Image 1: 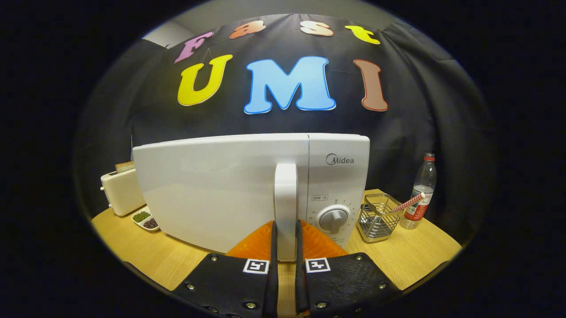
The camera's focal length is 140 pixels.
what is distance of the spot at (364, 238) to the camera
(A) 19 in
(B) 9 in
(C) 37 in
(B) 9 in
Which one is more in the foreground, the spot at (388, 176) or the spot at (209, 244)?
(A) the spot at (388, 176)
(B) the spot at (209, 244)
(B) the spot at (209, 244)
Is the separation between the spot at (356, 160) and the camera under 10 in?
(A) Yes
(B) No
(A) Yes
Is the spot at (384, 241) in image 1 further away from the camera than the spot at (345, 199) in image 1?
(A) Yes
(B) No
(A) Yes
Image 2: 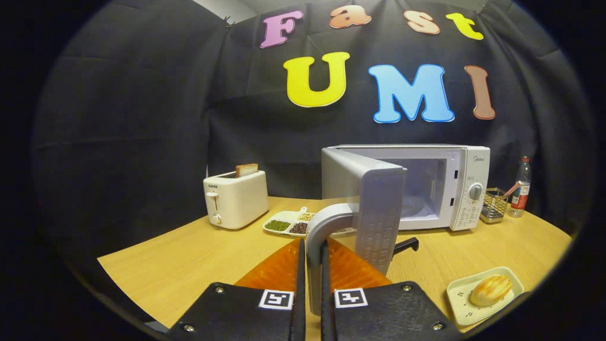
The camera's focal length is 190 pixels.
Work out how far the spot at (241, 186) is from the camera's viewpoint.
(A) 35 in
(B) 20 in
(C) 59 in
(B) 20 in
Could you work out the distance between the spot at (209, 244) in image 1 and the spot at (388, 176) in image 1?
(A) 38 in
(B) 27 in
(B) 27 in
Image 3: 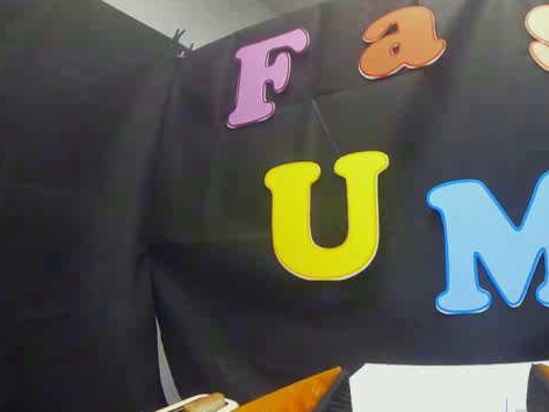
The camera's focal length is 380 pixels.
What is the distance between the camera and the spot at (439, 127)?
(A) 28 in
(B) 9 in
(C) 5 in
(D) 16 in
(A) 28 in
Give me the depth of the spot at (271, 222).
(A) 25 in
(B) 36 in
(B) 36 in
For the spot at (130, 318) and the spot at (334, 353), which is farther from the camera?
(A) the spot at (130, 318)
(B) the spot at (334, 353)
(A) the spot at (130, 318)
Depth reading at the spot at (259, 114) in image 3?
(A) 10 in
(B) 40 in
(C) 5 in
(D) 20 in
(B) 40 in
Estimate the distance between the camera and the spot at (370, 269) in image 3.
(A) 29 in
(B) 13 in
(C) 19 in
(A) 29 in
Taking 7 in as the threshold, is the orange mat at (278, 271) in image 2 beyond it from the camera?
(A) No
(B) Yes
(A) No
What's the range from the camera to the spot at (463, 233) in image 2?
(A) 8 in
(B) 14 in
(B) 14 in
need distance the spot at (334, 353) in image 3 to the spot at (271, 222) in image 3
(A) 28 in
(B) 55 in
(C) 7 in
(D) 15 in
(D) 15 in
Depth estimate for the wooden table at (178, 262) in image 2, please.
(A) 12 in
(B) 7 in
(A) 12 in
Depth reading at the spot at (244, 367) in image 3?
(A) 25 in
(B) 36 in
(B) 36 in
